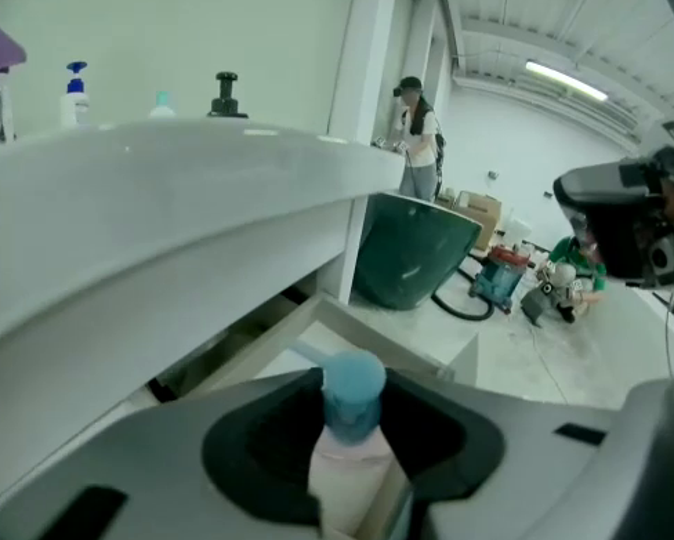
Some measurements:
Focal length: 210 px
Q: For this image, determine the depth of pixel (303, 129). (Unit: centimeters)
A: 93 cm
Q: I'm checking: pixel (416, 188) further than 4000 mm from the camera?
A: no
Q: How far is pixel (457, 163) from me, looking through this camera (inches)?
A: 117 in
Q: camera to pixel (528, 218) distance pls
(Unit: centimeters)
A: 268 cm
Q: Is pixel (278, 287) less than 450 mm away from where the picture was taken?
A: yes
